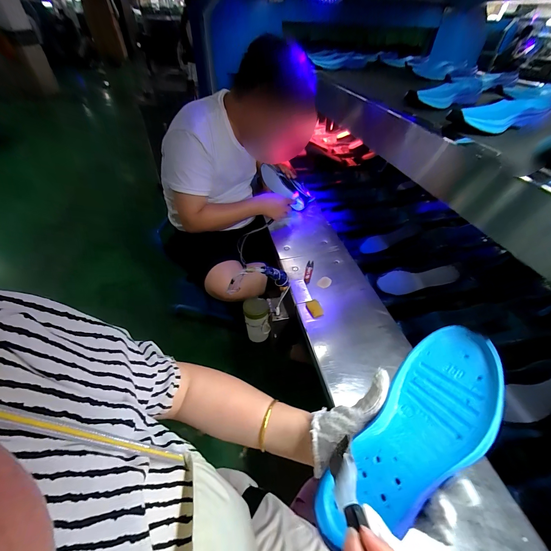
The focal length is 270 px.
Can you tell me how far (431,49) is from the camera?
1.476 m

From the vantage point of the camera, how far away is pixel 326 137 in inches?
77.00

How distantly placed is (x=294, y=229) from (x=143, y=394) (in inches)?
33.77

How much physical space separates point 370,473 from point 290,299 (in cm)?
54.4

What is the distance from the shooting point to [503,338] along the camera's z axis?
0.745 meters

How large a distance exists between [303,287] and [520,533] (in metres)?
0.603

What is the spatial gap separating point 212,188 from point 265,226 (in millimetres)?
231

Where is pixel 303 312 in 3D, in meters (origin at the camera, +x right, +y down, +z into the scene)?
(0.078, 0.102, 0.741)

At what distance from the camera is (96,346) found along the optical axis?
22.9 centimetres

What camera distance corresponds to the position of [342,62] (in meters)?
1.204

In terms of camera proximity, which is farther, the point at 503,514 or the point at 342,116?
the point at 342,116

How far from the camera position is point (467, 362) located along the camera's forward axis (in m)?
0.276

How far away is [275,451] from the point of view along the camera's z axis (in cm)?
33.1

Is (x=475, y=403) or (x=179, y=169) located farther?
(x=179, y=169)

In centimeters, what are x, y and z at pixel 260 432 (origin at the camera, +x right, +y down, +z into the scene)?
(-1.9, 19.9, 33.7)

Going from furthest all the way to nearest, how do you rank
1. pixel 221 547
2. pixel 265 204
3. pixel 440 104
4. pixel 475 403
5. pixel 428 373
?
1. pixel 265 204
2. pixel 440 104
3. pixel 428 373
4. pixel 475 403
5. pixel 221 547

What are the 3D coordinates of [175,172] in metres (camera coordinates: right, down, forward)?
(-0.313, -0.320, 0.830)

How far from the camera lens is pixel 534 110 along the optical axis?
0.543 meters

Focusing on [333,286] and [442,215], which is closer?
[333,286]

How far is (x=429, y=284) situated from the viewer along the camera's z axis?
0.803 metres

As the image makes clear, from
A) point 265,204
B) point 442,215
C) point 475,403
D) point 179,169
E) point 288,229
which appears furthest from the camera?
point 442,215

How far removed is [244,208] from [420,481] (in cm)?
81.3

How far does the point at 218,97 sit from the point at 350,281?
2.400 ft
